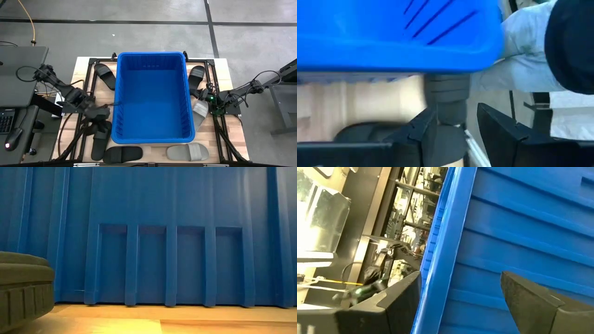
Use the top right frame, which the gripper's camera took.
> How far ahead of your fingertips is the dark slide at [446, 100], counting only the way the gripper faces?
19.4 centimetres.
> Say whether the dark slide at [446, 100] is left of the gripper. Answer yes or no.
yes
